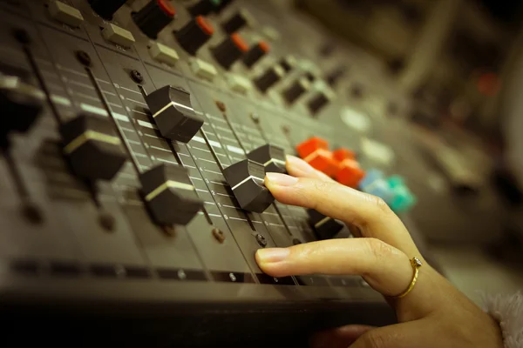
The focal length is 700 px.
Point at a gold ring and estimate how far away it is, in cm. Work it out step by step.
Pixel: (415, 274)
Edges: (404, 297), (418, 258)
Apparent span = sqrt((418 - 404)^2 + (297 - 258)^2) = 41 px
True span ≈ 1.8 cm
Depth = focal length * true span / apparent span = 700 * 1.8 / 41 = 30.7 cm
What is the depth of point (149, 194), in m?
0.248
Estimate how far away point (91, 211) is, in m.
0.232
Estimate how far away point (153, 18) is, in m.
0.313
